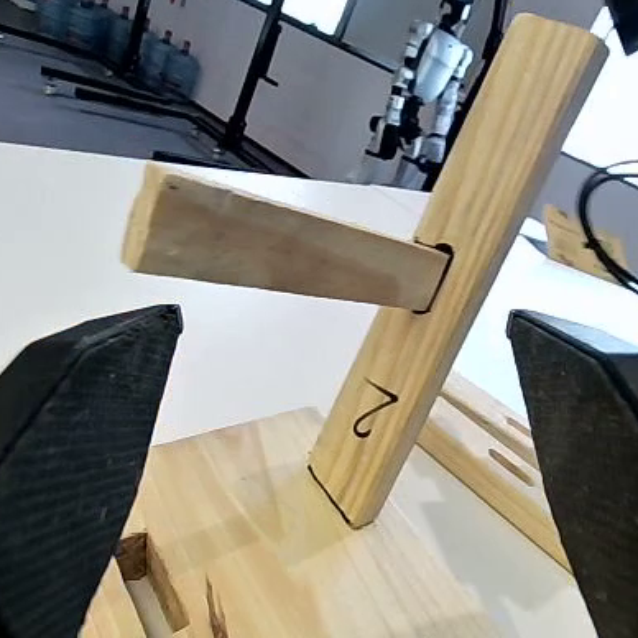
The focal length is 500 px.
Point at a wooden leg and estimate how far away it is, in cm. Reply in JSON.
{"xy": [548, 61], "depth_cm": 16.9}
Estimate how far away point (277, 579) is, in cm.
18.0
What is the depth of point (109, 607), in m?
0.16
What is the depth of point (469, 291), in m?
0.18
